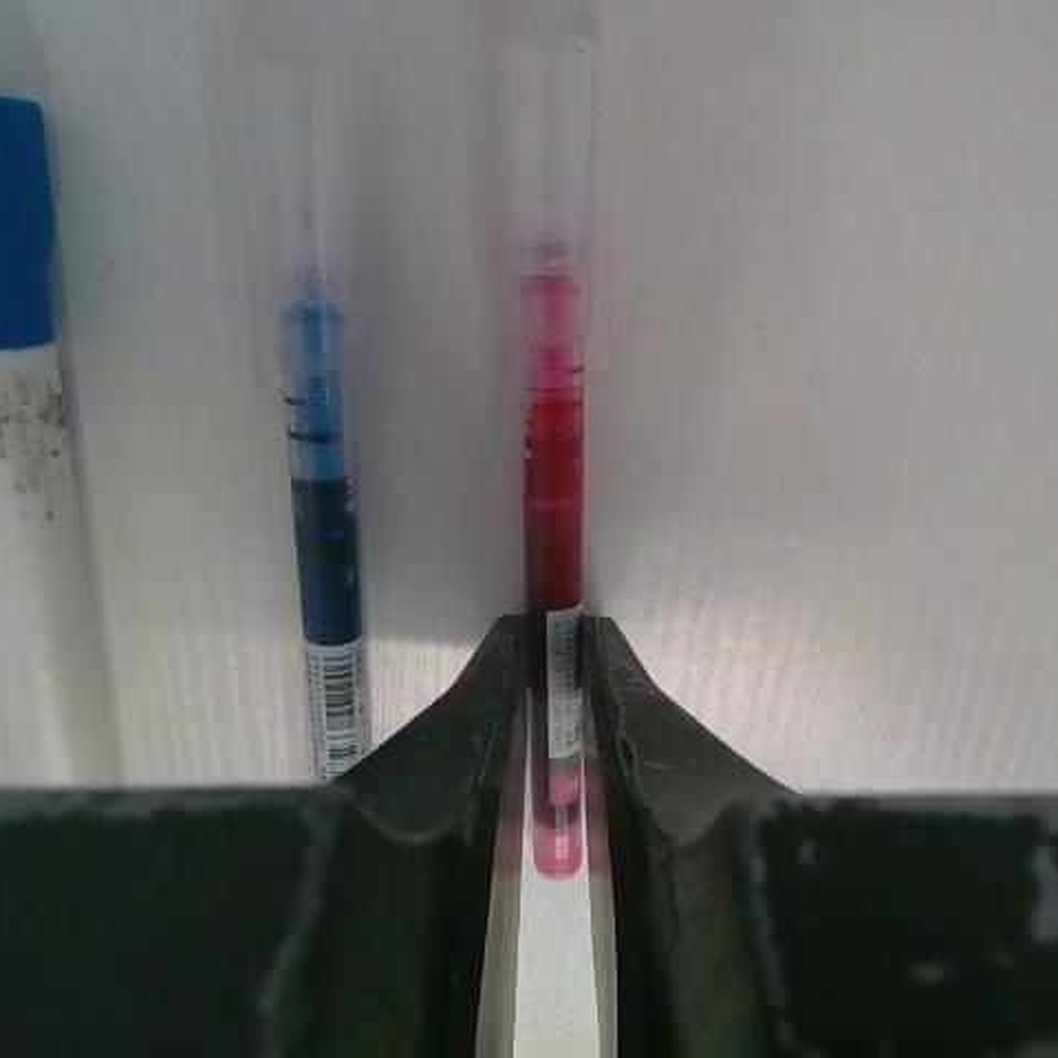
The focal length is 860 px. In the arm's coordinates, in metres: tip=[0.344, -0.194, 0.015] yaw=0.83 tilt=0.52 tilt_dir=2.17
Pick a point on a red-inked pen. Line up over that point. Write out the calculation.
Red-inked pen: pixel (552, 45)
Where the gripper would land: (549, 637)
Offset right in the picture ≈ 0.001 m
Offset up in the picture ≈ 0.091 m
Picture right, in the arm's axes = (cos(yaw), sin(yaw)) = (cos(0.83), sin(0.83)) = (0.675, 0.738)
Picture up, in the arm's axes = (-sin(yaw), cos(yaw)) = (-0.738, 0.675)
Move = offset right × picture right + offset up × picture up = 0.001 × (0.675, 0.738) + 0.091 × (-0.738, 0.675) = (-0.066, 0.062) m
Goal = tip + move = (0.344, -0.194) + (-0.066, 0.062) = (0.278, -0.132) m
Length of the move = √((-0.066)² + 0.062²) = 0.091 m
Lined up to begin with (within 0.02 m)? 0.091 ≥ 0.02, so no
